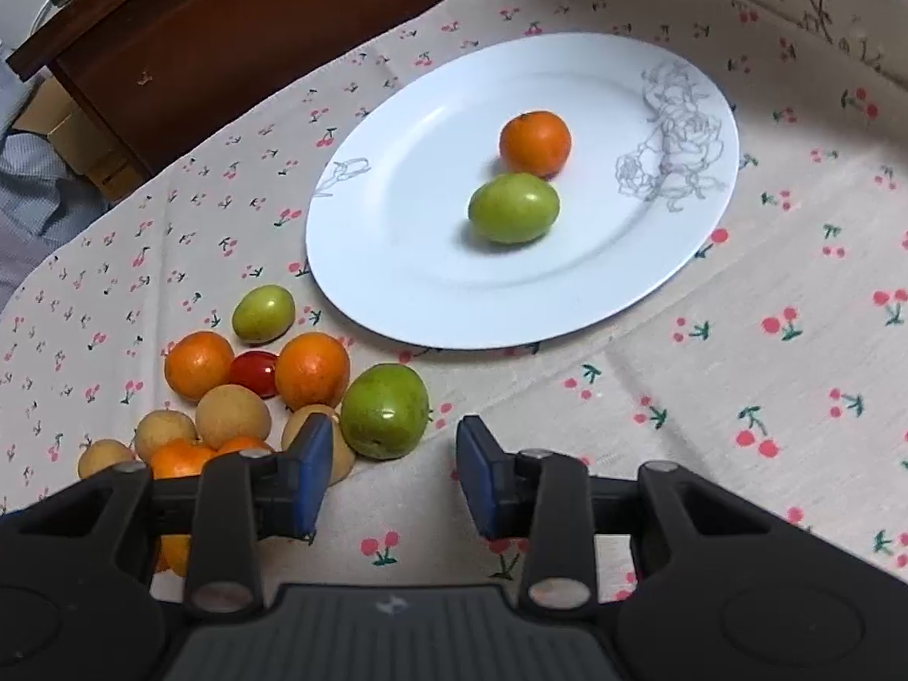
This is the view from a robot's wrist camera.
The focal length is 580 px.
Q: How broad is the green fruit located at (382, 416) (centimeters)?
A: Maybe 2.9 centimeters.
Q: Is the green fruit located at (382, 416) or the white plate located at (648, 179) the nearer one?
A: The green fruit, it seems.
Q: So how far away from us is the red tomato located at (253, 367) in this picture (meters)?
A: It's roughly 0.239 meters from the lens.
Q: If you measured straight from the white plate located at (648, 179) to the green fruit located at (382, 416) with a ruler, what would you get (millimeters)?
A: I get 144 millimeters.
